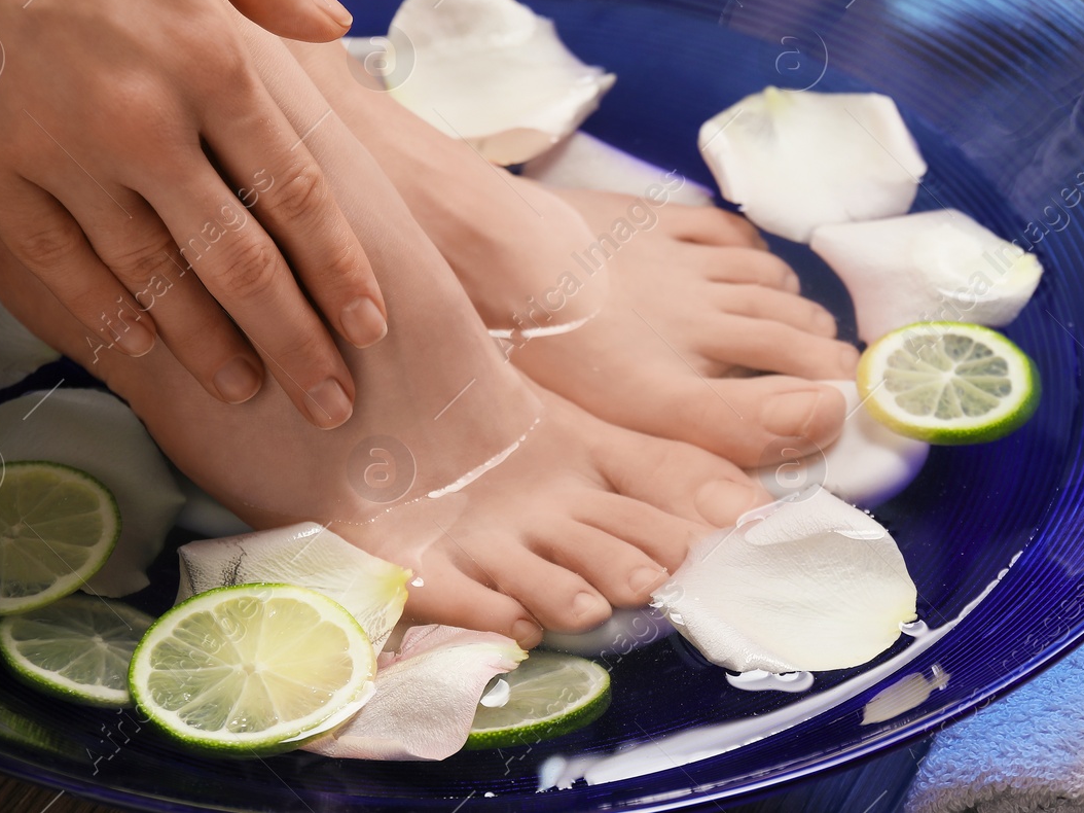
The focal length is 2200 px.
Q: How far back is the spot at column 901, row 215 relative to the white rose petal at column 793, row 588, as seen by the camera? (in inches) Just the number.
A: 3.1
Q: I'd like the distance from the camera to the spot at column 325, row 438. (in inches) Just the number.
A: 19.6
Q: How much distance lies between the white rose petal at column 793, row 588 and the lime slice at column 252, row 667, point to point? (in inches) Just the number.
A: 4.5
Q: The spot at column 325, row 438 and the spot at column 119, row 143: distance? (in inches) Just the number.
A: 3.9
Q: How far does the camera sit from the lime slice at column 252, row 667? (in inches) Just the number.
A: 17.2
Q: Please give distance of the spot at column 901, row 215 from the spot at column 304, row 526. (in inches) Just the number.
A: 6.6
